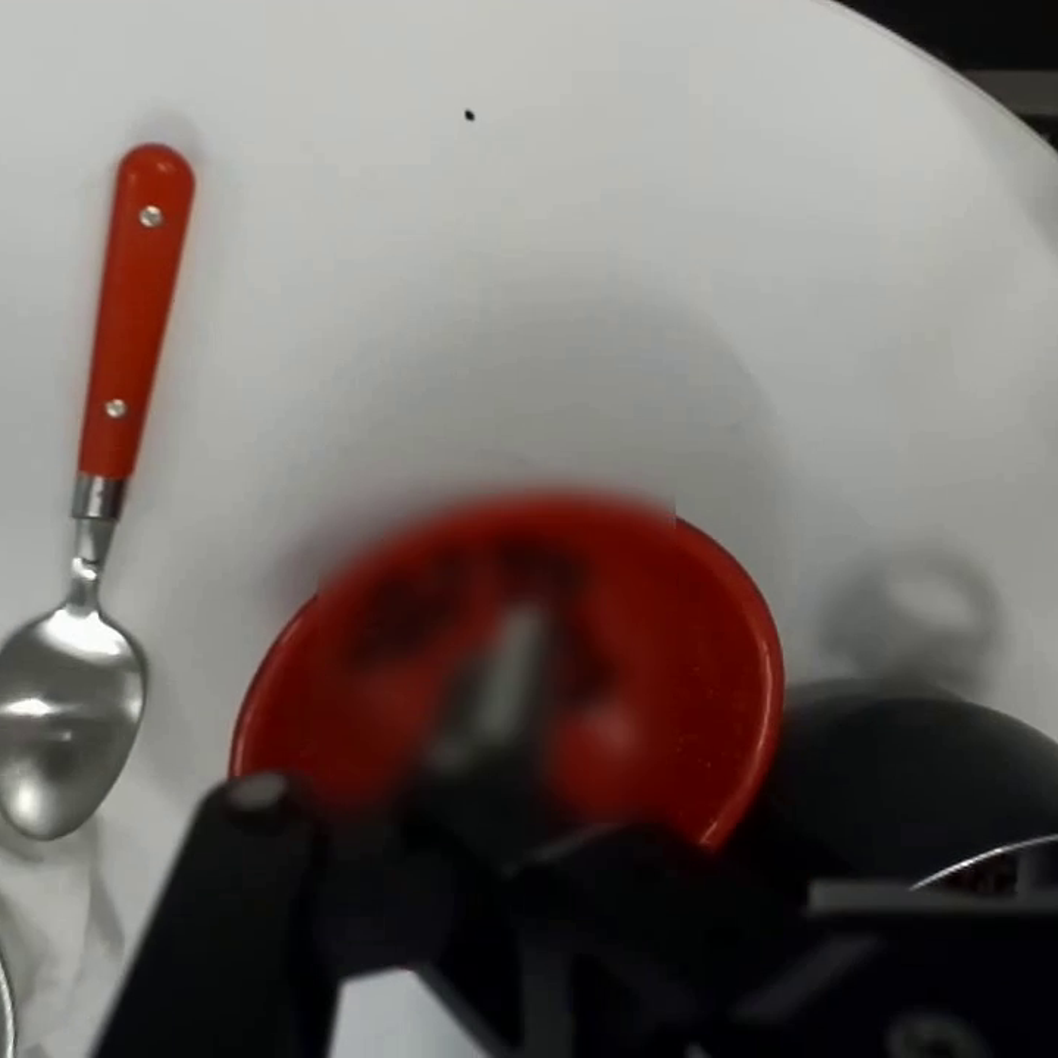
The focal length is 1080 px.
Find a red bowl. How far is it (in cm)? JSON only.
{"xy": [664, 685], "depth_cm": 37.1}
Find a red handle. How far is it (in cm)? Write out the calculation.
Location: (155, 174)
Edge pixels: (106, 476), (161, 145)
Span in pixels = √((161 − 106)² + (476 − 145)²) = 336 px
Physical span ≈ 8.7 cm
Distance = focal length × physical span ÷ span in pixels = 1080 × 8.7 ÷ 336 = 28.0 cm
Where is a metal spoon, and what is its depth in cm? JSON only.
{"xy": [63, 692], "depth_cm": 31.0}
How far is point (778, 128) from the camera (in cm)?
31.7
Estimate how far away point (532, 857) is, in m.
0.095
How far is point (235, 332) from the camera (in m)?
0.289
